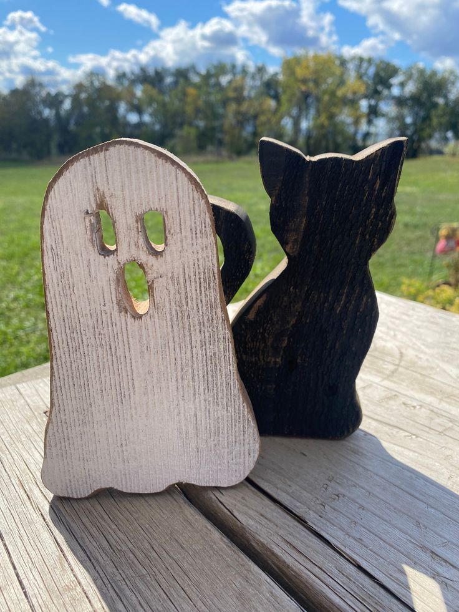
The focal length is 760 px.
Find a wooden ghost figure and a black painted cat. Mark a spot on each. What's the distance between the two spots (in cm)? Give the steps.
Wooden ghost figure: at (131, 348), depth ≈ 38.7 cm
Black painted cat: at (317, 287), depth ≈ 42.5 cm
Offset in the image plane ≈ 10.5 cm
Depth offset = 42.5 - 38.7 = 3.8 cm
Total distance = sqrt(offset in the image plane^2 + depth offset^2) = sqrt(10.5^2 + 3.8^2) = 11.2 cm
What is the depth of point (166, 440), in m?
0.404
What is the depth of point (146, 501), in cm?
40.3
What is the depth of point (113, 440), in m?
0.404
